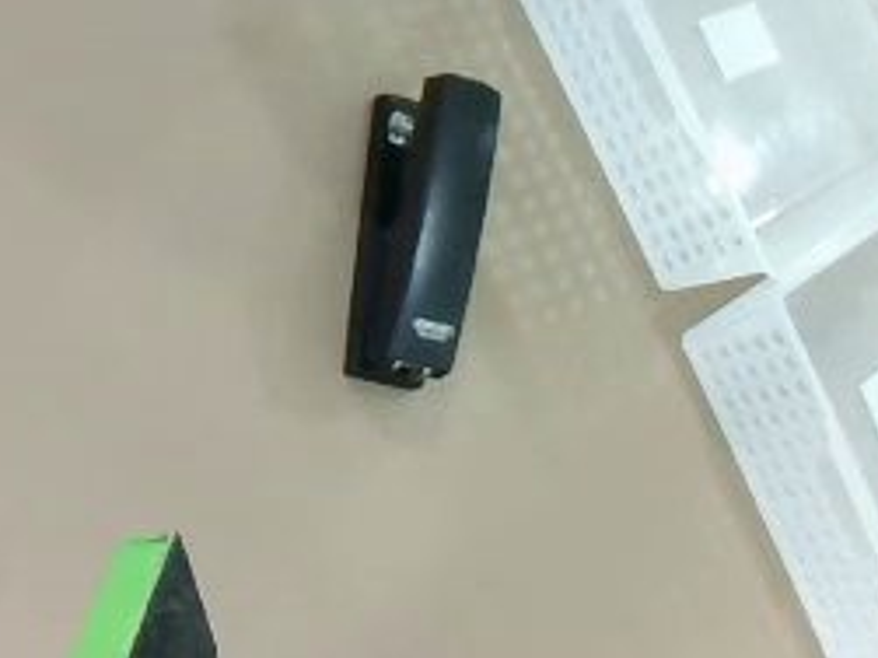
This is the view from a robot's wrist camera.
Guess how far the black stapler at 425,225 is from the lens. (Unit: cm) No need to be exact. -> 46 cm
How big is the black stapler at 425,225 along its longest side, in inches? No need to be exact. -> 5 in
